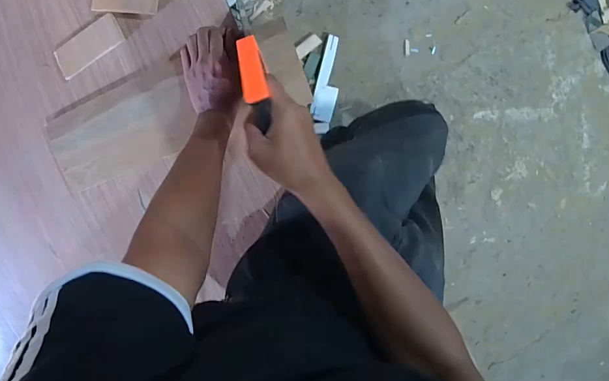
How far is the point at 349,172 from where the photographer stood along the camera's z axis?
1.802 feet

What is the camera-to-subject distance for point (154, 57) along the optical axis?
1.849 feet

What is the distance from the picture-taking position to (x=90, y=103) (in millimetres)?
572

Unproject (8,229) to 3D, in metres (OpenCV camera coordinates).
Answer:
(-0.600, 0.093, 0.657)

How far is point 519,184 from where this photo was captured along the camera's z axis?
4.817 feet

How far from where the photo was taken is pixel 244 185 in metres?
0.635

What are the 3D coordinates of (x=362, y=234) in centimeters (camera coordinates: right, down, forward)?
(5.8, 4.4, 40.0)

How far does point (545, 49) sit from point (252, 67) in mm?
1404

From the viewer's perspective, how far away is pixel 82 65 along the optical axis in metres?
0.553

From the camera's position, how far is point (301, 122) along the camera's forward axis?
1.349ft

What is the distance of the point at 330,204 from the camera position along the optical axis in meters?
0.407

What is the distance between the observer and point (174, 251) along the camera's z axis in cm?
30.1

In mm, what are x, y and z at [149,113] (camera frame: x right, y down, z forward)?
(-237, -116, 576)

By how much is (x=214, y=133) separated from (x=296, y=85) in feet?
0.484
